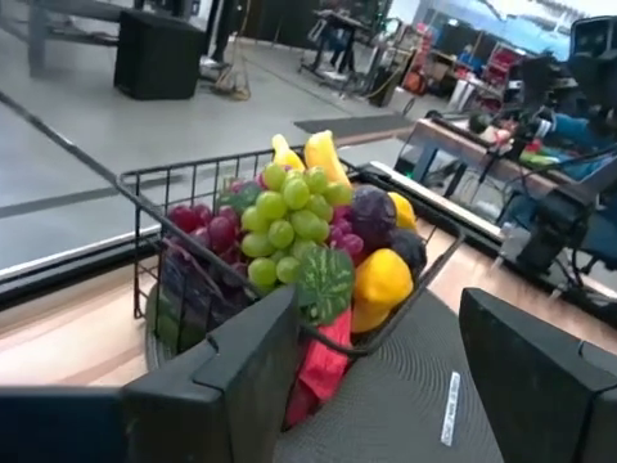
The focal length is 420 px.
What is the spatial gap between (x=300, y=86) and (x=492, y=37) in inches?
91.14

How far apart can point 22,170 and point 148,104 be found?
4.567 feet

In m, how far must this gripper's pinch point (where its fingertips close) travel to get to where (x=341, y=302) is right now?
0.17

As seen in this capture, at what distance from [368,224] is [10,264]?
157.4 centimetres

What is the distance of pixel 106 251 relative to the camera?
0.40 metres

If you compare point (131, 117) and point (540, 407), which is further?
point (131, 117)

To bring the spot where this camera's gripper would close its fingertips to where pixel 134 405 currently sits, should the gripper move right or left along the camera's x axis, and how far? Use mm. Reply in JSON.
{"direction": "left", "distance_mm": 37}

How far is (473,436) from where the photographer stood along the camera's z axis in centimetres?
35.4

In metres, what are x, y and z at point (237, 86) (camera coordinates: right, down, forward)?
(-0.711, -1.467, 4.323)

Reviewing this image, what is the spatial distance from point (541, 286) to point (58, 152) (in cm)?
234.9

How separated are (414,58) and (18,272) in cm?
502.1

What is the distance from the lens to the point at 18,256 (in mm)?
1552

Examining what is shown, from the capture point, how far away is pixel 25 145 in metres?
2.19

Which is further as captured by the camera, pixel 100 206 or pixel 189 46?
pixel 189 46

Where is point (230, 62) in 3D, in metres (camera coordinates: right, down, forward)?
(-0.896, -1.979, 4.992)

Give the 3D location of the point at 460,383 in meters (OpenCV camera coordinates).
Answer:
(0.155, 0.155, 0.407)

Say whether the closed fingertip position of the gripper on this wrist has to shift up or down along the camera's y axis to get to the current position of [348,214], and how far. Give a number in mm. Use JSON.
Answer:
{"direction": "up", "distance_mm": 35}

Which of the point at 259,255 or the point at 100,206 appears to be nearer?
the point at 259,255

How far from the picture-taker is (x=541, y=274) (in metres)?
0.67

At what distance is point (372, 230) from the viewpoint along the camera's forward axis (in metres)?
0.36

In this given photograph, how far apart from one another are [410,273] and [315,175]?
0.462 ft

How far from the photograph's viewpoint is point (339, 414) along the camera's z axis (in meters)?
0.34

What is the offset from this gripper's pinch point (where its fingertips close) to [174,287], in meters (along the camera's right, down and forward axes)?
(-0.115, 0.019, 0.197)

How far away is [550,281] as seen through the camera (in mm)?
659

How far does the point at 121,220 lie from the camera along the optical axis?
1923 millimetres

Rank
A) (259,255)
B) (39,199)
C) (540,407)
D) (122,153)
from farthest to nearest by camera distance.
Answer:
(122,153), (39,199), (259,255), (540,407)

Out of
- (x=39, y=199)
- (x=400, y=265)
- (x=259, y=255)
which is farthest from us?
(x=39, y=199)
